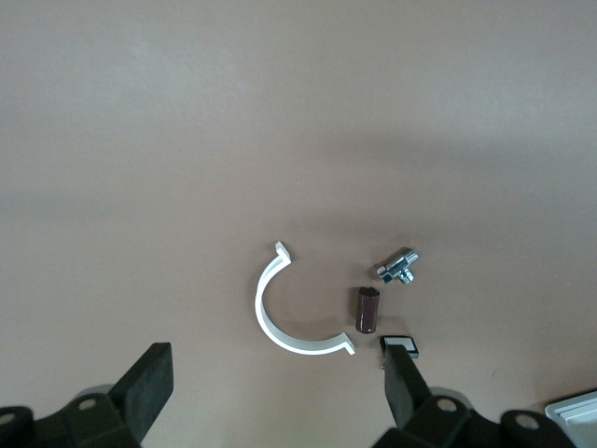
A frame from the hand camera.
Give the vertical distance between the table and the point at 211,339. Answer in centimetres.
0.0
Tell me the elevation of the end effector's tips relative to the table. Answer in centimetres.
32.9
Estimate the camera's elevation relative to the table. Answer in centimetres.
46.6
